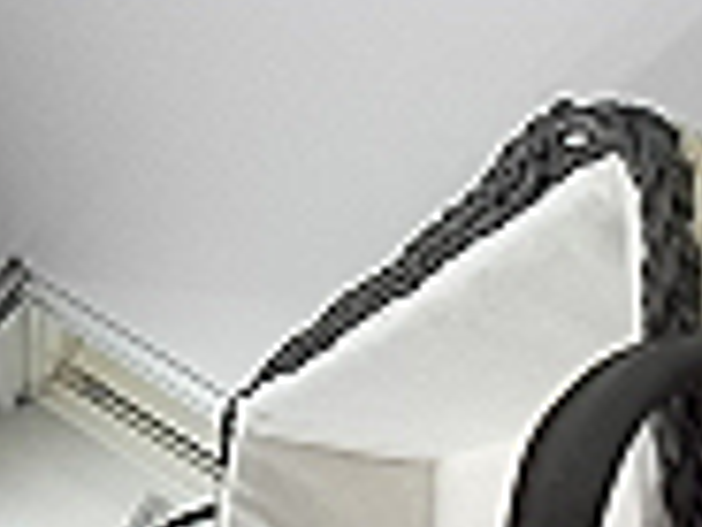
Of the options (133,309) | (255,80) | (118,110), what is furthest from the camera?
(133,309)

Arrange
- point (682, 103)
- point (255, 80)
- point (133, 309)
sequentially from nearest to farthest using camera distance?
point (682, 103) → point (255, 80) → point (133, 309)

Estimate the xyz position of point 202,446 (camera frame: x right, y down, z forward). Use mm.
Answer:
(-591, 733, 2718)

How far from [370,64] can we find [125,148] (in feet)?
1.55

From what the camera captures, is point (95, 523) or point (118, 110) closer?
point (118, 110)

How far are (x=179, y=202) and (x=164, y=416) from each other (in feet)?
6.26

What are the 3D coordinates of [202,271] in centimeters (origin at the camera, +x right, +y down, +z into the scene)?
(-24.8, 1.3, 114.2)

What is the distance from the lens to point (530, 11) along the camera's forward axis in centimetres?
49.1

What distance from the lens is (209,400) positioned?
1.66m

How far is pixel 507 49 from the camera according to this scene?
1.721 feet

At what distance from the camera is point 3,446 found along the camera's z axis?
103.62 inches

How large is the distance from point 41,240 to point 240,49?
87.2cm

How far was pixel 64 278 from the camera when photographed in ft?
4.87

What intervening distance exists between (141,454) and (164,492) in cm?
24.5

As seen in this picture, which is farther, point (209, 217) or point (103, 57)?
point (209, 217)

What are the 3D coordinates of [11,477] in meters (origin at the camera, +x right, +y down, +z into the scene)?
(-1.281, 0.809, 2.610)

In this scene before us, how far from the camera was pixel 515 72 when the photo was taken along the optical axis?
53.9 cm

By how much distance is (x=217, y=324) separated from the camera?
51.01 inches

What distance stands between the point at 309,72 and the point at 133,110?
0.31m

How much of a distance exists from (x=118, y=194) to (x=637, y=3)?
840 mm

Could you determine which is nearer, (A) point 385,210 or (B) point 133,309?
(A) point 385,210

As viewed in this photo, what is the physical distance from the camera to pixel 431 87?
60.0 centimetres

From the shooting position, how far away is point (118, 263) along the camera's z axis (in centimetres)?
128.5
